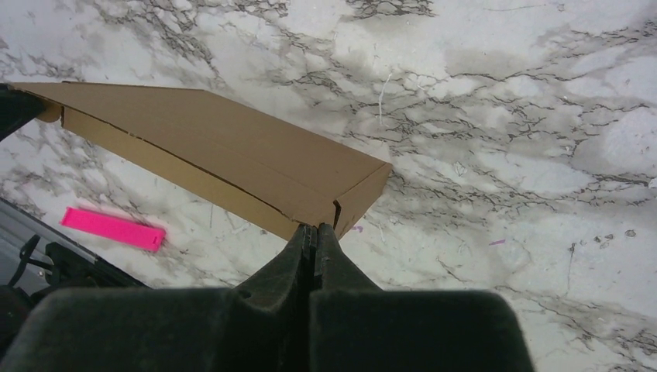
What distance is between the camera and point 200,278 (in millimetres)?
392

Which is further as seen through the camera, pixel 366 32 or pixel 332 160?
pixel 366 32

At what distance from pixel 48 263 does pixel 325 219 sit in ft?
1.788

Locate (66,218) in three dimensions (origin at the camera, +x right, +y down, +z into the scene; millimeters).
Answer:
(-345, 40, 434)

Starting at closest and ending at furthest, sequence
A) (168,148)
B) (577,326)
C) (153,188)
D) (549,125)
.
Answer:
(168,148)
(549,125)
(577,326)
(153,188)

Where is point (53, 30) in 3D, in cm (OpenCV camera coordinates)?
(-32.8, -18.6, 39.4)

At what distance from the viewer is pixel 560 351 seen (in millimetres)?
264

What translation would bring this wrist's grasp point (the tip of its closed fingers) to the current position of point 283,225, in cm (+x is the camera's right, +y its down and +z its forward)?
(-1.8, -0.1, 1.4)

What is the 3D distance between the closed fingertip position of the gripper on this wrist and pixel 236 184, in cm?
5.1

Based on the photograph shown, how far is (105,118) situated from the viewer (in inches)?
7.60

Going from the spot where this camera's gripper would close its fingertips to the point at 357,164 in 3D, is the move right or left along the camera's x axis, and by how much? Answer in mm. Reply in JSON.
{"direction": "right", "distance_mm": 25}

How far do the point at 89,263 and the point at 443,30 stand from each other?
0.518 metres

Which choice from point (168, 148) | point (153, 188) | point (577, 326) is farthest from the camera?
point (153, 188)

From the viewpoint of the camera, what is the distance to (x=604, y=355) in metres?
0.253

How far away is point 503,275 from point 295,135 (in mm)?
201

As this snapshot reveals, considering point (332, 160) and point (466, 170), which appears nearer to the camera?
point (332, 160)

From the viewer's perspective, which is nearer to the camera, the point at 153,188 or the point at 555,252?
the point at 555,252

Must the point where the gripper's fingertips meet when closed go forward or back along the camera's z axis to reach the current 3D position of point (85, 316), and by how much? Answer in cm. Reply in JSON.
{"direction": "back", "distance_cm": 11.7}

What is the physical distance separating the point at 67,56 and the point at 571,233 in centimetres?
54.7

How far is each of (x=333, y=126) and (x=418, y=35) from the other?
9.8cm

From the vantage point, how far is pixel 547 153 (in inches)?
9.41

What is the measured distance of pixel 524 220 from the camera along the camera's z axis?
25.3 centimetres

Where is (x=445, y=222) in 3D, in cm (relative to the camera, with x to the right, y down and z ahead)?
(9.4, 2.8, 27.6)

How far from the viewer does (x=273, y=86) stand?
306 millimetres

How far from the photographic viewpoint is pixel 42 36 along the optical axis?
40.4 centimetres

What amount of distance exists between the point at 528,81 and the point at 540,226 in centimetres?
10.6

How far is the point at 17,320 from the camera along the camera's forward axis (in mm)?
354
